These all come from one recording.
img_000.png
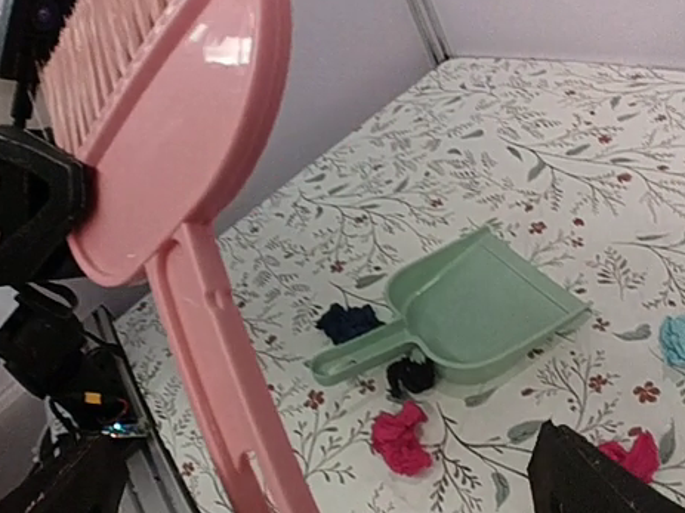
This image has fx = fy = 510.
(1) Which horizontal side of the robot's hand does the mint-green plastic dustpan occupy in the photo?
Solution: right
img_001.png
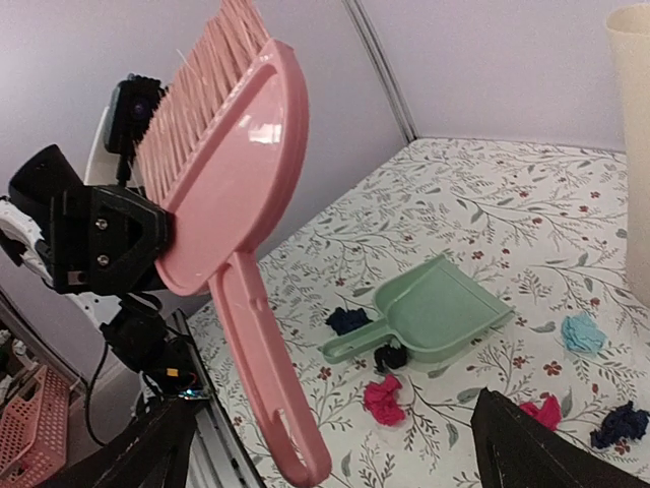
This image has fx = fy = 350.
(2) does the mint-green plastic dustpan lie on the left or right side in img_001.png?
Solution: right
